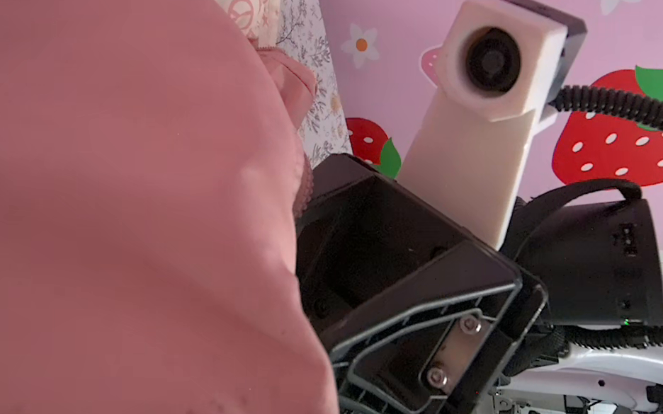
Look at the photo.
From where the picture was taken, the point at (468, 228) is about 17.9 centimeters away.
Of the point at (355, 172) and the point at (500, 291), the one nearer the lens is the point at (500, 291).
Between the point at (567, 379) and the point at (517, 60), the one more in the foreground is the point at (517, 60).
